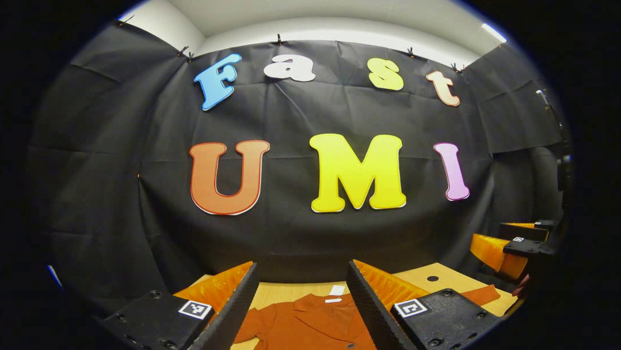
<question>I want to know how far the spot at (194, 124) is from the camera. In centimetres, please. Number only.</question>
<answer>64.2</answer>
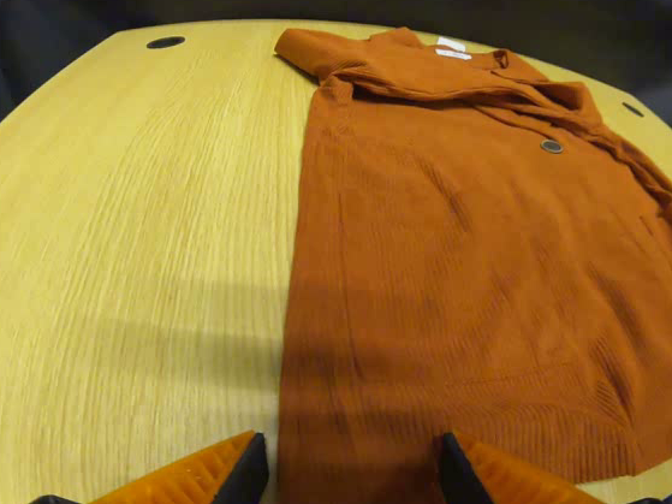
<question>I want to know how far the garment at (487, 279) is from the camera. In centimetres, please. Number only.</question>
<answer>19.5</answer>
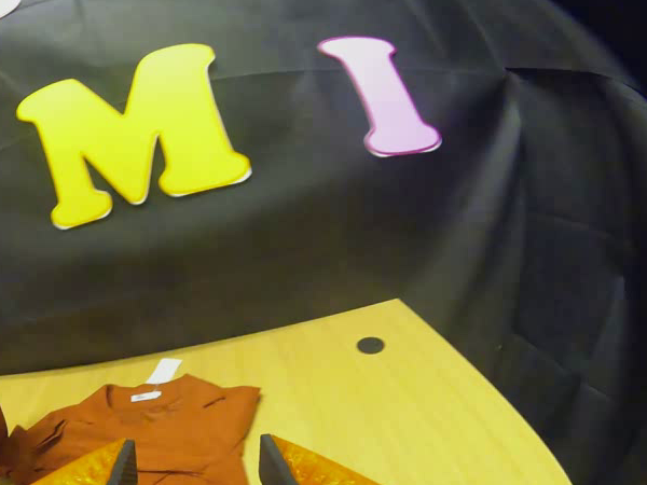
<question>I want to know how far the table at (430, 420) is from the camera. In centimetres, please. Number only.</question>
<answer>42.7</answer>
